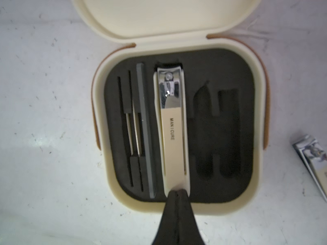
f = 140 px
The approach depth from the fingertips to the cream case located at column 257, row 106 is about 1.5 cm.
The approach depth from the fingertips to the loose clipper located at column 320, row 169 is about 0.8 cm.
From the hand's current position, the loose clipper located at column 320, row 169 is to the right.
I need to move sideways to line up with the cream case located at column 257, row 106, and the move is 4.8 cm right.
